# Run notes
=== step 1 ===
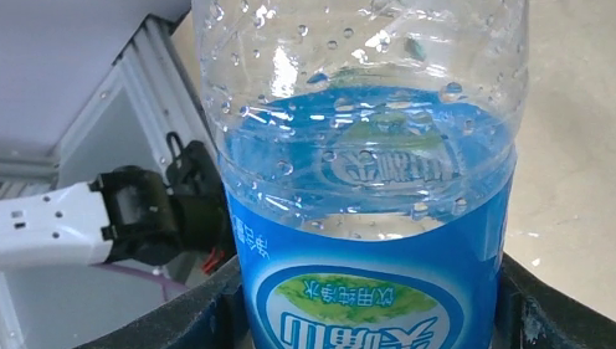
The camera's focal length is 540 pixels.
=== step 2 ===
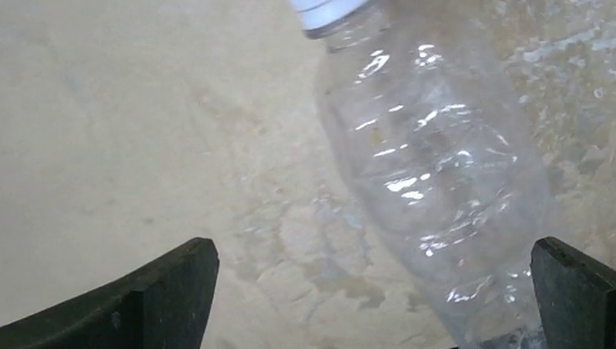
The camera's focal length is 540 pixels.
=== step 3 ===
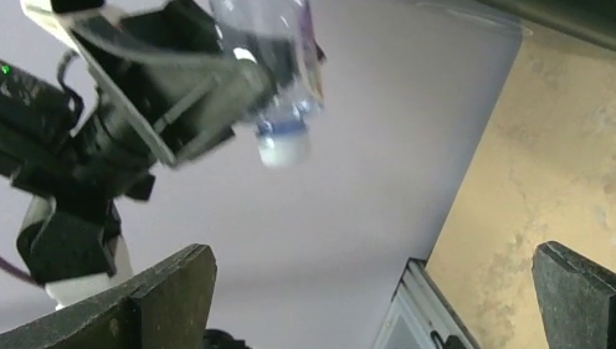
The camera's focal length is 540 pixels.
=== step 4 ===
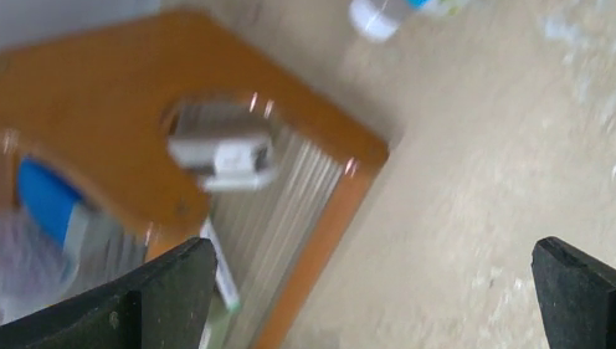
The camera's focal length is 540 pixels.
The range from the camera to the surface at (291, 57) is 38.9 centimeters.
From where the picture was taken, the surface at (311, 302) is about 49.1 centimeters away.
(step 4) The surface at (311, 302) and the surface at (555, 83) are 29.4 centimeters apart.
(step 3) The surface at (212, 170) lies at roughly 81.6 centimeters from the camera.
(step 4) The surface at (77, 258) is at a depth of 31.5 centimeters.
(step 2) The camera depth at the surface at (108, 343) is 9.5 centimeters.
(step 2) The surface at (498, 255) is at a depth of 24.0 centimeters.
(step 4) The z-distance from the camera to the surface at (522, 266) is 35.5 centimeters.
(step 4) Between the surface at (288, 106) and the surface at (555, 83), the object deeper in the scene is the surface at (288, 106).
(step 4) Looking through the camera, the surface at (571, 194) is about 31.5 centimeters away.
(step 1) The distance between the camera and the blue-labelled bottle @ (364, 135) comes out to 7.5 centimeters.
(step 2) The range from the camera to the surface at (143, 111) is 25.0 centimeters.
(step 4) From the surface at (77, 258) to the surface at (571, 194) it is 29.3 centimeters.
